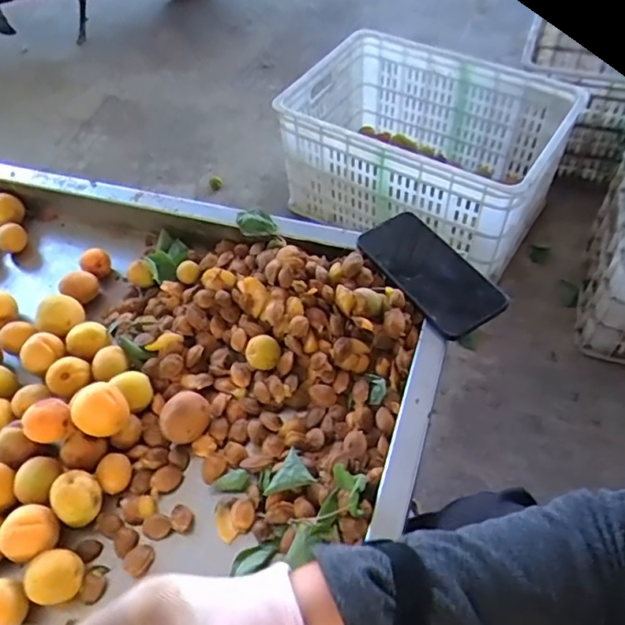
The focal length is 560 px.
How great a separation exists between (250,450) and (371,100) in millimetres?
1136

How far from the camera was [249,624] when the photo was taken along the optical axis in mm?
284

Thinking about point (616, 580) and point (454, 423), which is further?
point (454, 423)

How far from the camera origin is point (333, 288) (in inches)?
22.79

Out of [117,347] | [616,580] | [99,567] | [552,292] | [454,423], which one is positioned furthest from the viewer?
[552,292]

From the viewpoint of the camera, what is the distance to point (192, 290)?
619mm

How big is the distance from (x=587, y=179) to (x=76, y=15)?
1.764 metres

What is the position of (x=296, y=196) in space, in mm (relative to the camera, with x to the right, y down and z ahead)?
(-40, -287, 1374)

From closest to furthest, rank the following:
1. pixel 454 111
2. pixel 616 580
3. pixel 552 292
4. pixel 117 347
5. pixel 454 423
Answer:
pixel 616 580
pixel 117 347
pixel 454 423
pixel 552 292
pixel 454 111

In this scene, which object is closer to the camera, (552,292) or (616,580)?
(616,580)

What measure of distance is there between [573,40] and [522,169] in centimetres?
48.3

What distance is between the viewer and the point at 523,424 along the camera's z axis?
1.020 metres

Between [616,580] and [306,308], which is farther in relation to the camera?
[306,308]

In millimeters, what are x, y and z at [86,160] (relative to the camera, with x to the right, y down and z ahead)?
(-618, -415, 1522)

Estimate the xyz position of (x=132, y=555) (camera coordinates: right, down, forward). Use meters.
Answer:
(-0.155, 0.210, 0.479)

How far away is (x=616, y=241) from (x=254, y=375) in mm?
723

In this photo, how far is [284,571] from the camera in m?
0.318

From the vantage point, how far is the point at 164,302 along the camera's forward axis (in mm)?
628

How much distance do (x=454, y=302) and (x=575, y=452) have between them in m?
0.492

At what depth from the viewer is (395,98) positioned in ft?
4.590

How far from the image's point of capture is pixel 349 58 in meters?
1.331

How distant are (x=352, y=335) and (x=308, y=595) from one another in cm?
29.1

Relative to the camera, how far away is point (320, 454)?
518 millimetres
